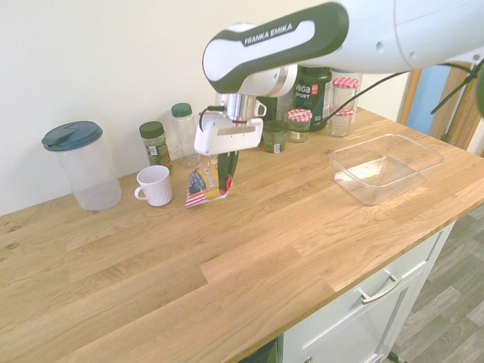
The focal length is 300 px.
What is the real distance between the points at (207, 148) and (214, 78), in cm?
15.3
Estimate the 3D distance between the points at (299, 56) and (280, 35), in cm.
4.3
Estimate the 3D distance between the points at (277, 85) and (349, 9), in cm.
18.7
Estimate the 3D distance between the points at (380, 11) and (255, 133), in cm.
40.7
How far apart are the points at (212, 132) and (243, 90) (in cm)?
12.8
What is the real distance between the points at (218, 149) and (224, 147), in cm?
2.0
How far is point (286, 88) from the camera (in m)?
0.557
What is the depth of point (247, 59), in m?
0.450
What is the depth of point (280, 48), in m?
0.412
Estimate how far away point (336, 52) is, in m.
0.379
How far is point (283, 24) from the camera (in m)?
0.407
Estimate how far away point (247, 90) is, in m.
0.508
